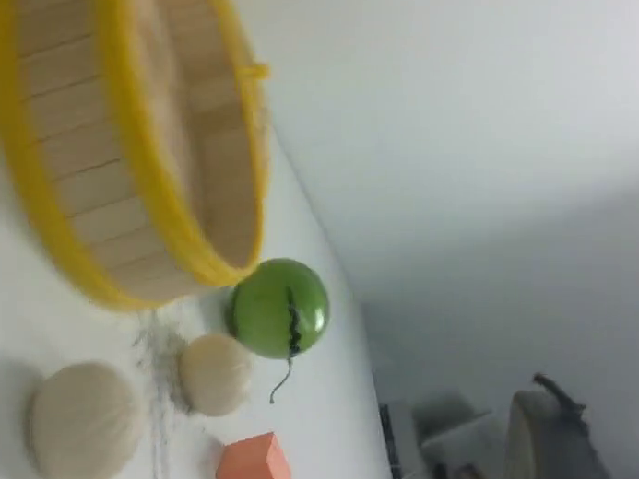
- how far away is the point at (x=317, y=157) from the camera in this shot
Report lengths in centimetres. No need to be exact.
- 97cm
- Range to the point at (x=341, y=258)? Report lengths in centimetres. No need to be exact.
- 112cm
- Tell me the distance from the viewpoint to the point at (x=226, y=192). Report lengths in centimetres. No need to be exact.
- 55cm
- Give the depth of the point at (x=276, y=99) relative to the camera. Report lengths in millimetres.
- 897mm
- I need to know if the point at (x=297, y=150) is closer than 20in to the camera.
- no
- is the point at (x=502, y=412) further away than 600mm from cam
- yes
